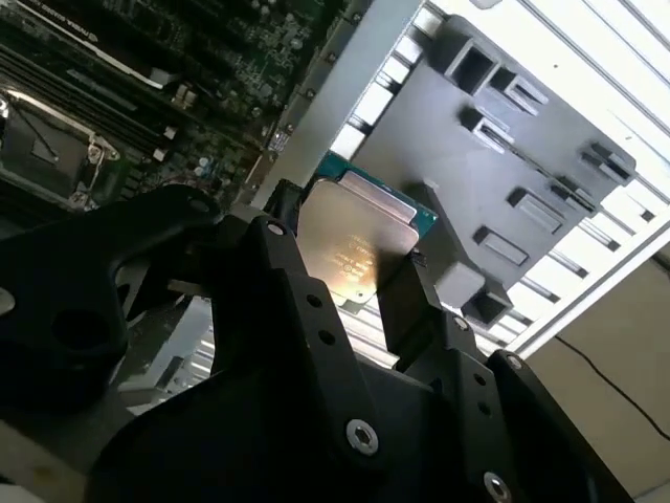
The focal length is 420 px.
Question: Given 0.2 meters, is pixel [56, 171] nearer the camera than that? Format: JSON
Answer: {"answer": false}

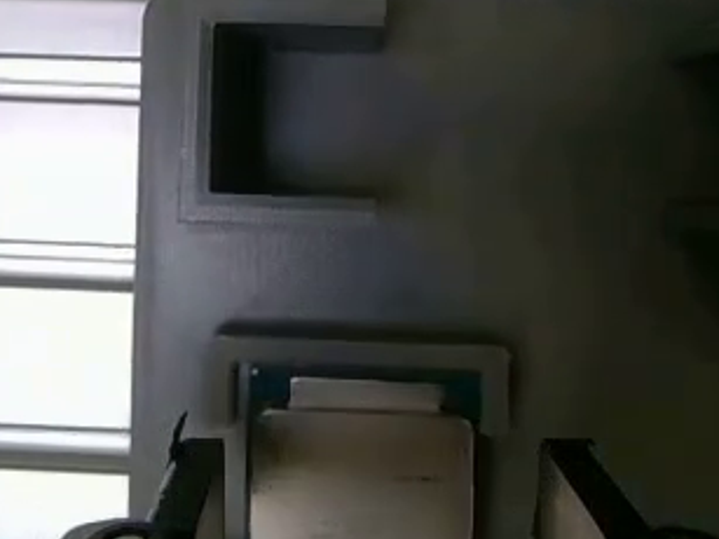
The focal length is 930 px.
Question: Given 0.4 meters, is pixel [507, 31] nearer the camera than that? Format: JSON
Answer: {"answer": true}

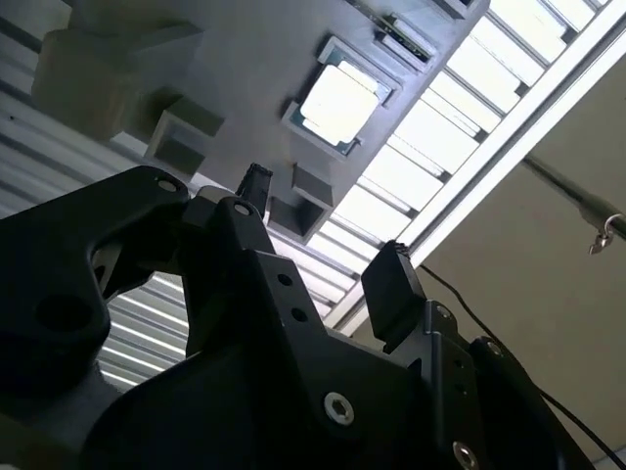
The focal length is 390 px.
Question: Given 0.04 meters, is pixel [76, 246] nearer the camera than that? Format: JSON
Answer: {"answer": false}

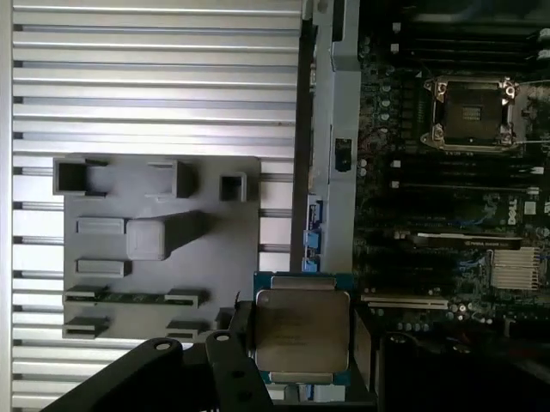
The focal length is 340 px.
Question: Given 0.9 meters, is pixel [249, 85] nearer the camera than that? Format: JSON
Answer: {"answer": true}

